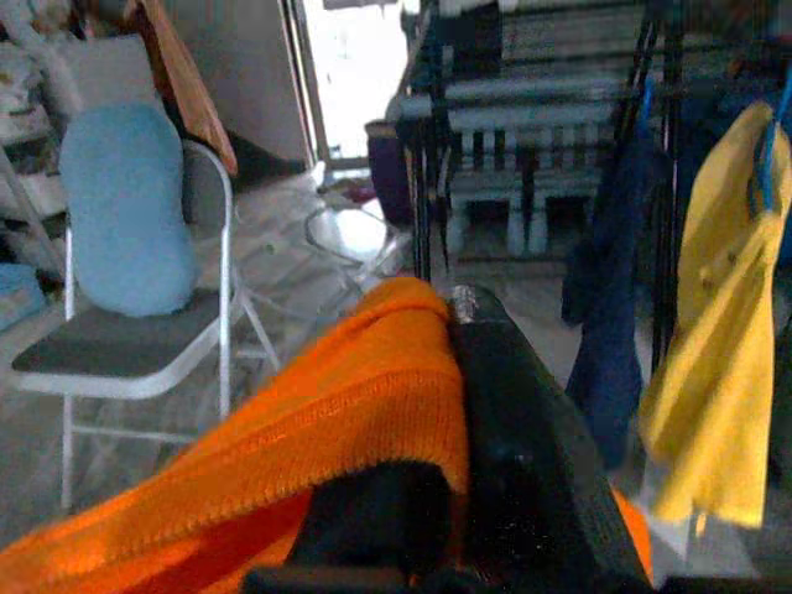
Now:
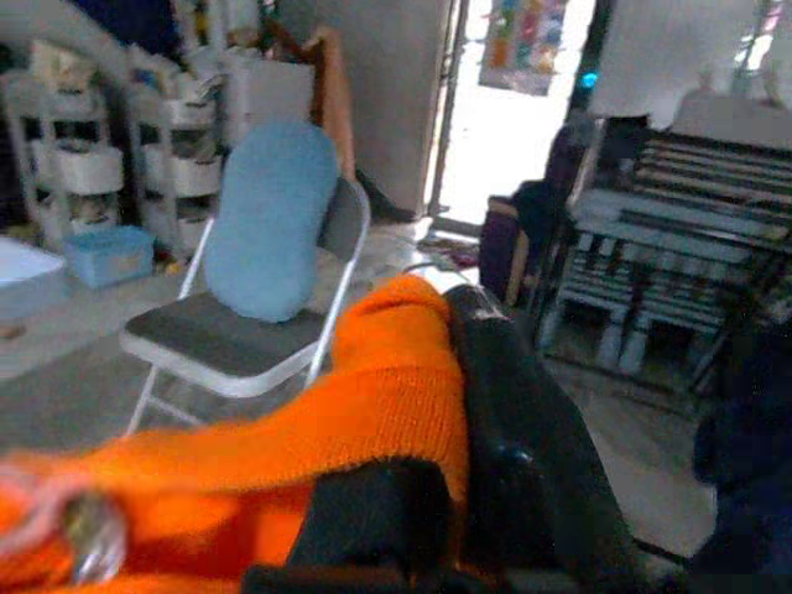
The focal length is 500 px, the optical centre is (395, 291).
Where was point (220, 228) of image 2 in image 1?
[80, 236]
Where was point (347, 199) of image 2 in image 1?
[199, 167]
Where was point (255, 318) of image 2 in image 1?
[150, 315]
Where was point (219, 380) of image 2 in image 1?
[129, 387]
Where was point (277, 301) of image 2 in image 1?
[164, 291]
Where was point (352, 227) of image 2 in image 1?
[213, 193]
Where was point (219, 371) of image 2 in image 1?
[127, 378]
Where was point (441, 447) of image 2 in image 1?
on the gripper
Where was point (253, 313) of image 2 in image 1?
[145, 311]
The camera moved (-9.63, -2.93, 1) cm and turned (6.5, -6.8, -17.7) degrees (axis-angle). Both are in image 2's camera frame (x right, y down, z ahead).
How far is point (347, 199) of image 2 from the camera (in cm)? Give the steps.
Match in image 1: (199, 167)
Lens distortion: small
With the camera's turn undone = (199, 167) rotated by (-6.5, 6.8, 17.7) degrees = (303, 187)
Disparity in x = 303 - 347 = -44 px
Pixels from centre = 303 - 395 = -92 px
Depth = (focal length * move right - pixels from centre * move ahead) / disparity = (500 * (-9.63) - (-92) * 1) / (-44) = (-4815 - (-92)) / (-44) = -4723 / (-44) = 107.3 cm
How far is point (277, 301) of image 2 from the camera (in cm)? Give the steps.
Match in image 1: (164, 291)
Lens distortion: small
With the camera's turn undone = (164, 291) rotated by (-6.5, 6.8, 17.7) degrees = (234, 287)
Disparity in x = 234 - 277 = -43 px
Pixels from centre = 234 - 395 = -161 px
Depth = (focal length * move right - pixels from centre * move ahead) / disparity = (500 * (-9.63) - (-161) * 1) / (-43) = (-4815 - (-161)) / (-43) = -4654 / (-43) = 108.2 cm
